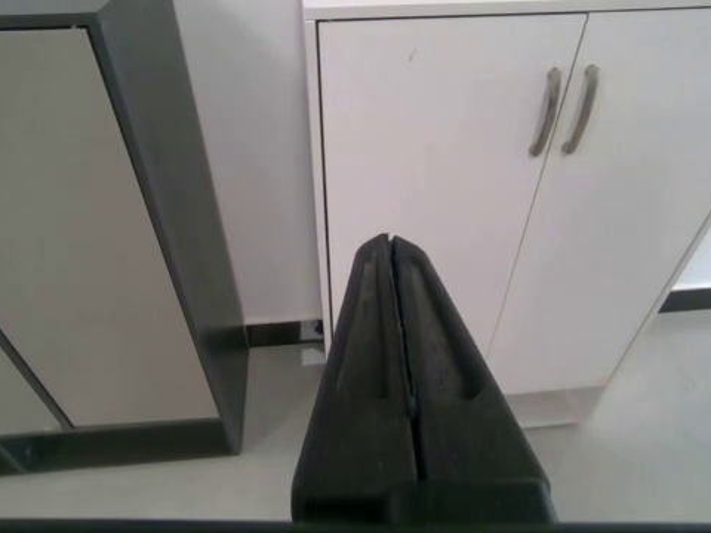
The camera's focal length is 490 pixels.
measured depth of the white cabinet near column 427, row 193: 50.8 centimetres
depth at the dark cabinet near column 187, row 222: 59.9 centimetres
range to pixel column 618, row 310: 68.5 centimetres
Euclidean distance the dark cabinet near column 187, row 222 to pixel column 194, row 412: 31.3 centimetres
pixel column 701, row 160 camera depth: 52.1 centimetres
